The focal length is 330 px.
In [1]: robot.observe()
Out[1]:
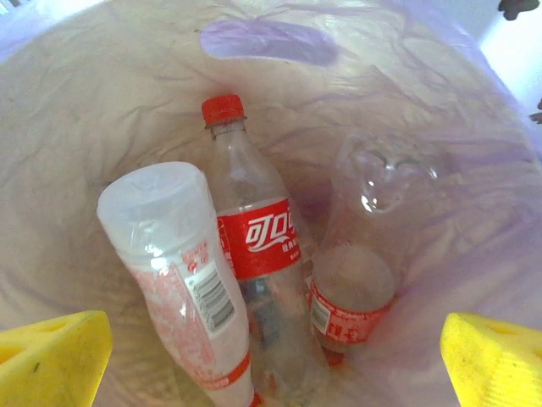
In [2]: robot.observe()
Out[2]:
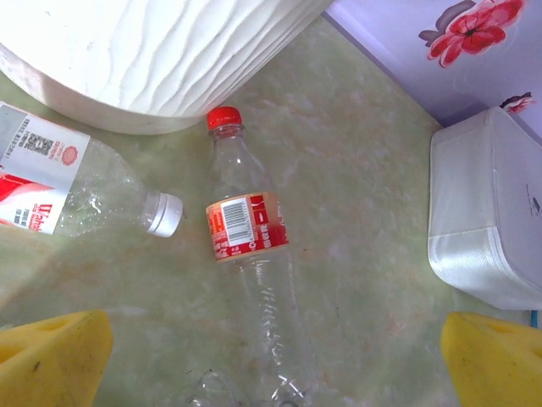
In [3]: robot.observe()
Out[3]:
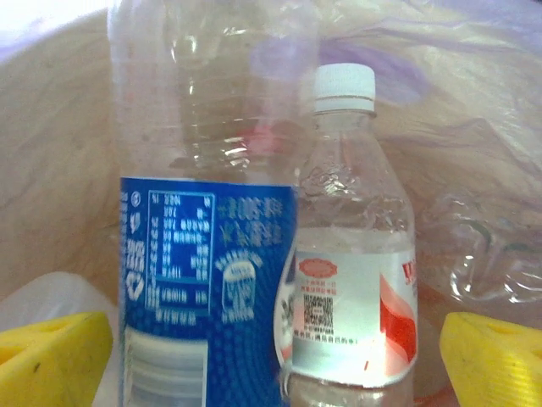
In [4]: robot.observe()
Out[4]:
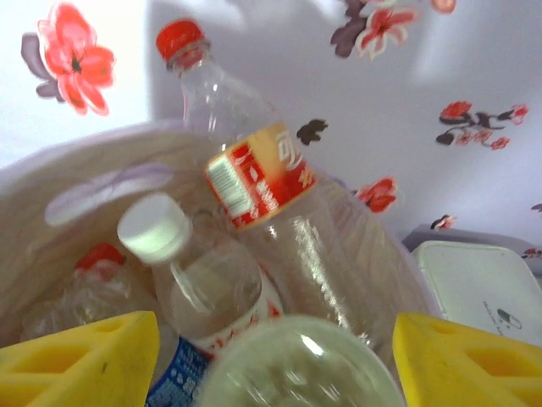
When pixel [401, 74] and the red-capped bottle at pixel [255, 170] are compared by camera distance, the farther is pixel [401, 74].
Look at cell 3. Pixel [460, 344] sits 3.2 in from the camera.
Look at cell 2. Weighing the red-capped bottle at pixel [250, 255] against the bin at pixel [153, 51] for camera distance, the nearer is the bin.
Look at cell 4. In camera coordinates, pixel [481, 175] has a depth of 18.9 in.
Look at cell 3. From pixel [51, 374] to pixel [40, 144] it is 5.3 in.
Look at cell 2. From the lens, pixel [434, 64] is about 19.5 in away.
